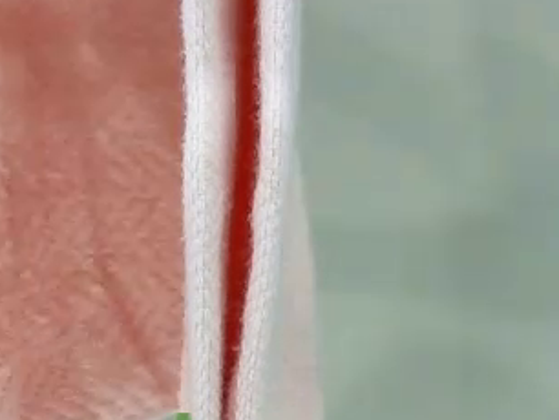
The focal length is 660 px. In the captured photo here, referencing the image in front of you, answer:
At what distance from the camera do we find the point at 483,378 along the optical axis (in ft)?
1.807

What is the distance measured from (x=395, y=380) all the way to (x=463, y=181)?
0.182 meters

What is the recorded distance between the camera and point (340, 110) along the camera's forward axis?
1.782ft

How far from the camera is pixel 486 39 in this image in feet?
1.692

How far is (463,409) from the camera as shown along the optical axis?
556 mm

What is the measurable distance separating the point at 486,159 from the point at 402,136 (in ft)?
0.236

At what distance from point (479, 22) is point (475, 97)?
62mm

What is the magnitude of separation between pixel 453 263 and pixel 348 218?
97 millimetres

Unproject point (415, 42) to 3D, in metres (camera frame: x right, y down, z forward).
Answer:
(0.112, -0.137, 0.526)

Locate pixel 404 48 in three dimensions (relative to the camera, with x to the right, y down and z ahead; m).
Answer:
(0.103, -0.133, 0.528)

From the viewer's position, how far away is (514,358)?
54.4 cm

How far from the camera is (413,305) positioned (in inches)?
21.77

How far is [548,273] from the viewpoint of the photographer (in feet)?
1.739

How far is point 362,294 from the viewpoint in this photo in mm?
559

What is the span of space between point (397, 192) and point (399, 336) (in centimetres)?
12.4

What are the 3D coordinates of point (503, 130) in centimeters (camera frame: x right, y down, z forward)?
(18.3, -6.7, 52.3)

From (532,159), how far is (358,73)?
0.159 meters

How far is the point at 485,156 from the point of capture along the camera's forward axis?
1.732 ft
